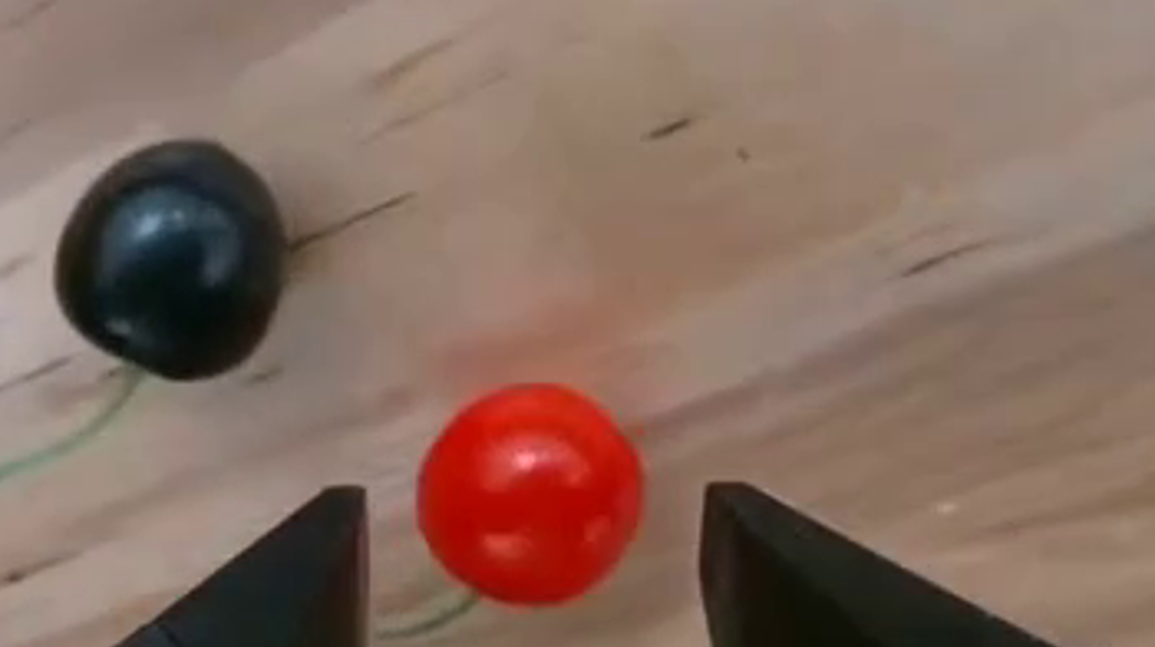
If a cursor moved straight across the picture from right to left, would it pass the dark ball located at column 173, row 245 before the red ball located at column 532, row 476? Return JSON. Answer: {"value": "no"}
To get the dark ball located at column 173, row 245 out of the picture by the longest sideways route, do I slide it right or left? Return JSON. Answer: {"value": "right"}
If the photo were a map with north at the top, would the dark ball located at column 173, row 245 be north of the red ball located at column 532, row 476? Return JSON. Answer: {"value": "yes"}
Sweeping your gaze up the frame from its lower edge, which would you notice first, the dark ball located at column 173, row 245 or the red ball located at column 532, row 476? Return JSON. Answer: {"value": "the red ball"}
